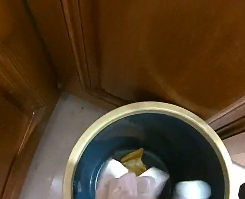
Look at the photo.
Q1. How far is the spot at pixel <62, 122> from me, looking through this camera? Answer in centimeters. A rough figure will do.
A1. 47cm

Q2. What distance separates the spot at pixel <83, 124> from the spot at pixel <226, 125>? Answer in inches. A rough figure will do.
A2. 12in

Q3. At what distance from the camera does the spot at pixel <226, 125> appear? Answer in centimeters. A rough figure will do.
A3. 27cm

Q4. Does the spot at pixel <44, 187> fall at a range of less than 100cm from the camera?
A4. yep

